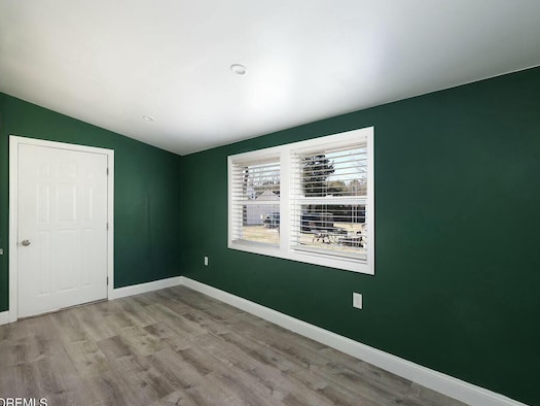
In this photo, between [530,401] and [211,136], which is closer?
[530,401]

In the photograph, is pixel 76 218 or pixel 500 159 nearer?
pixel 500 159

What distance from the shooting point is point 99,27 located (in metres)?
1.88

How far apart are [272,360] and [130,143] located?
3609 millimetres

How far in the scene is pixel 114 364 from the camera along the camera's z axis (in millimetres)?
2425

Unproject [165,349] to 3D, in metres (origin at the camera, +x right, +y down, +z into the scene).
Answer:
(-0.99, 1.38, 2.67)

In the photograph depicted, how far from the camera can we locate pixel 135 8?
1665mm

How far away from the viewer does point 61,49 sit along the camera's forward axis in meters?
2.23

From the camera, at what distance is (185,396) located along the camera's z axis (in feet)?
6.64

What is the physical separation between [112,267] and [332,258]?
318cm

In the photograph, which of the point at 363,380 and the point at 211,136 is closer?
the point at 363,380

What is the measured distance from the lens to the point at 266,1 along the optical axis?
1.46 m

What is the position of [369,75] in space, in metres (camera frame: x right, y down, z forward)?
(0.71, -0.90, 2.00)

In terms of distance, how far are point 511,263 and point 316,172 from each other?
1764 millimetres

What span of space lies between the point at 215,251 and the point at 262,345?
1742mm

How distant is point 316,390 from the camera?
2084 millimetres

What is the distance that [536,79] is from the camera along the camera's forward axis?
1.74 m

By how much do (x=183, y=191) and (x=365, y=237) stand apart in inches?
132

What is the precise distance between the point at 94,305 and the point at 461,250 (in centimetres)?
428

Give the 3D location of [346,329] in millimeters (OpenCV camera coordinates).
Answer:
(712, 1174, 2626)

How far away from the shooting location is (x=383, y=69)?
191cm

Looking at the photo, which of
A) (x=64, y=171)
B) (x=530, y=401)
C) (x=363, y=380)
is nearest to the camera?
(x=530, y=401)

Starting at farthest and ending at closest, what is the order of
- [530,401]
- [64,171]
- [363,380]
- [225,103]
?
[64,171]
[225,103]
[363,380]
[530,401]
